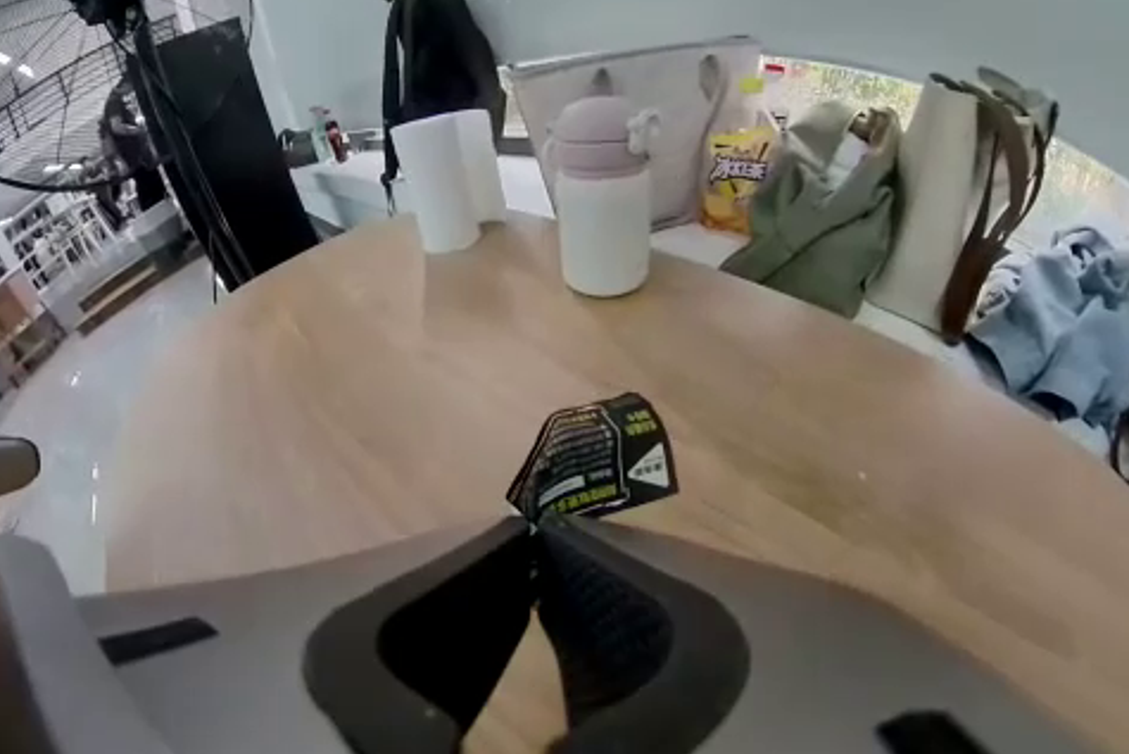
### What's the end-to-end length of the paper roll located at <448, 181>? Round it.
13 centimeters.

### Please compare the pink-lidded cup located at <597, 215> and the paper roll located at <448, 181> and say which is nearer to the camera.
The pink-lidded cup.

